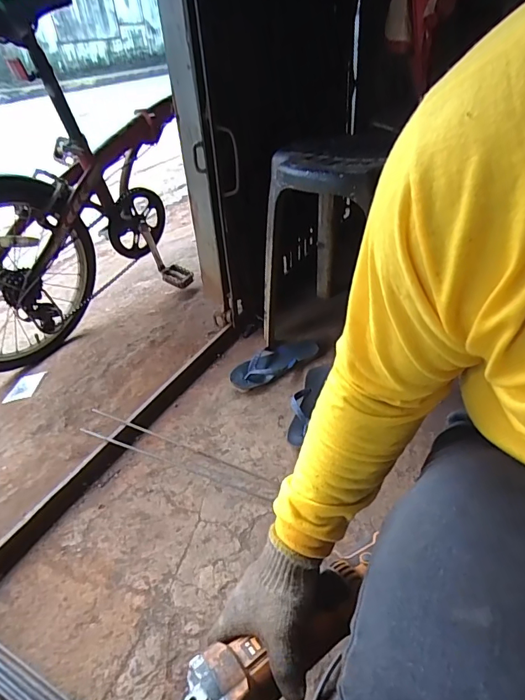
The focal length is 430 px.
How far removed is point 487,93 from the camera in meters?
0.173

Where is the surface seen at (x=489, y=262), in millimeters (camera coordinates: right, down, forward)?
(100, -38, 189)

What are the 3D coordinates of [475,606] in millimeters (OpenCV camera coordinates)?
(88, 106, 172)

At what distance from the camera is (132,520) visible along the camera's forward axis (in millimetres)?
707

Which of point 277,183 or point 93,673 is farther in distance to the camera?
point 277,183

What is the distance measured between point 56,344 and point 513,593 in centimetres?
128.0

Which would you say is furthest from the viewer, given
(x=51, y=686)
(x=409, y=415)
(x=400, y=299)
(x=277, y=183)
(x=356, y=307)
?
(x=277, y=183)

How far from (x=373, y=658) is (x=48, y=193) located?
1.144m

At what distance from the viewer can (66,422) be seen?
93.2 cm

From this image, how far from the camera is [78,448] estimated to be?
0.859 m

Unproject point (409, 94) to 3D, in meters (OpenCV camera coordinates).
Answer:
(0.333, -0.577, 0.988)

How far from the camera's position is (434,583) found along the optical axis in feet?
0.634

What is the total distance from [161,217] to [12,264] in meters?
0.450

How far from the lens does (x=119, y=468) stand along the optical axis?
79.5 centimetres

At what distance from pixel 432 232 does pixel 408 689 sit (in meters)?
0.191

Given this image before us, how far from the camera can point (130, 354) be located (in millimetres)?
1119

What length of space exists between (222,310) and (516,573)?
0.960m

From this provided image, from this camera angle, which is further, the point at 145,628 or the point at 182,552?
the point at 182,552

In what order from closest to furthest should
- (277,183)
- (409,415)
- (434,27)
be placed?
(409,415)
(277,183)
(434,27)

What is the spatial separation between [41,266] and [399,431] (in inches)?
40.39

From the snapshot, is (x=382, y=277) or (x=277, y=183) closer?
(x=382, y=277)

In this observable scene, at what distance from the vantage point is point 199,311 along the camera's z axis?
1.267 m

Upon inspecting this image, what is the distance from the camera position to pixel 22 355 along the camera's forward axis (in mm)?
1179
